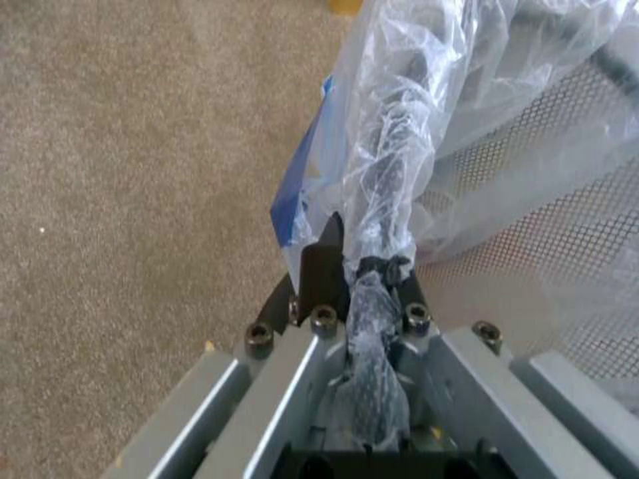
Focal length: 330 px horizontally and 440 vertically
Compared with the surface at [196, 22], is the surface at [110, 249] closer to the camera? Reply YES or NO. YES.
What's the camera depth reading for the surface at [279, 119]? 0.515 meters.
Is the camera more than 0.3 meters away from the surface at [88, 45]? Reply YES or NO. YES.
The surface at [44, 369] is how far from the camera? 0.306 meters.
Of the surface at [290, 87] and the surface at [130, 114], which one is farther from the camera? The surface at [290, 87].
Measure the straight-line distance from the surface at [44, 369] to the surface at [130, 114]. 0.240 meters.
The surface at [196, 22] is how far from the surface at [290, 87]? 0.160 meters.
